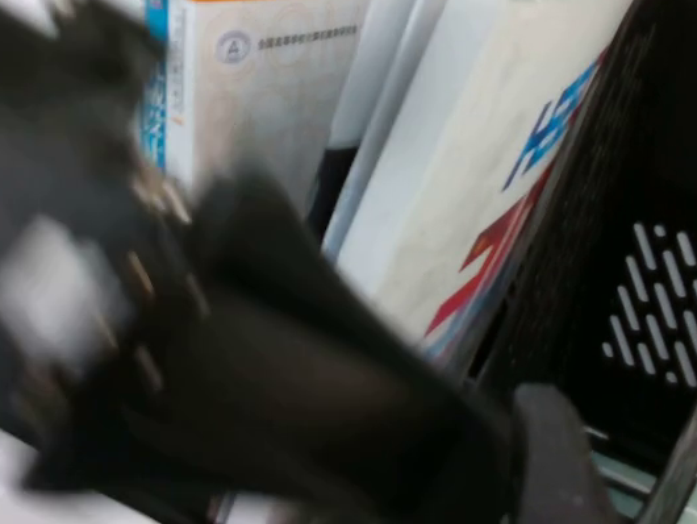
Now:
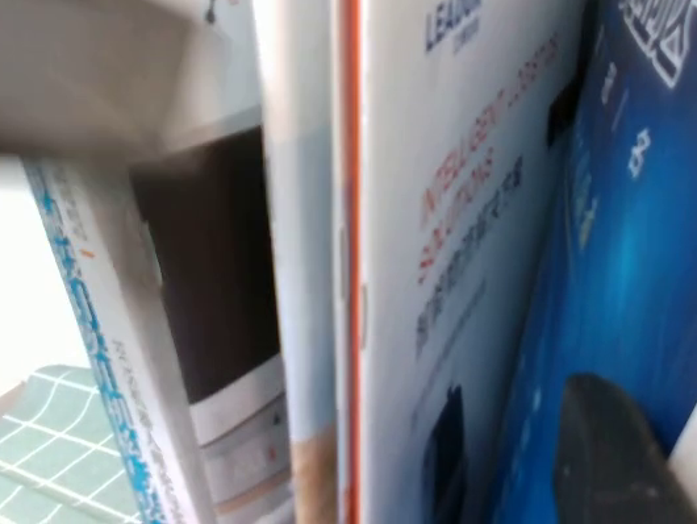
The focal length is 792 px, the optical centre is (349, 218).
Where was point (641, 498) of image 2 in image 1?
on the gripper
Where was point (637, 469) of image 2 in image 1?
on the gripper
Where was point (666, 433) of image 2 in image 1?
on the gripper
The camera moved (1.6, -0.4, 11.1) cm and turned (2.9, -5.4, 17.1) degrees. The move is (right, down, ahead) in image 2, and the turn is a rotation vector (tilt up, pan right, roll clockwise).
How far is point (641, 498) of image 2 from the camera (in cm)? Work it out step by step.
In image 1: it moves with the camera, so can't triangulate
Depth by eye ≈ 8.0 cm
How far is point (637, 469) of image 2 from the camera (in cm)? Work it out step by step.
In image 1: it moves with the camera, so can't triangulate
Depth by eye ≈ 8.6 cm
